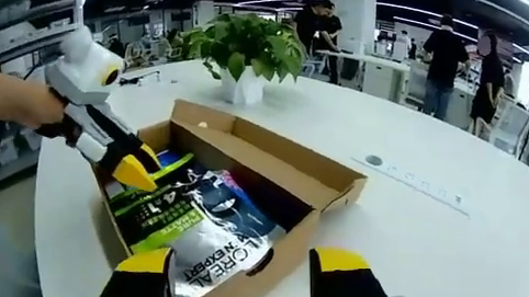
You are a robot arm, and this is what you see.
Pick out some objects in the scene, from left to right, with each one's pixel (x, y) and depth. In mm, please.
white office chair: [161, 48], 5103 mm
green potted plant: [245, 53], 611 mm
white office chair: [312, 65], 3039 mm
white office chair: [415, 95], 2220 mm

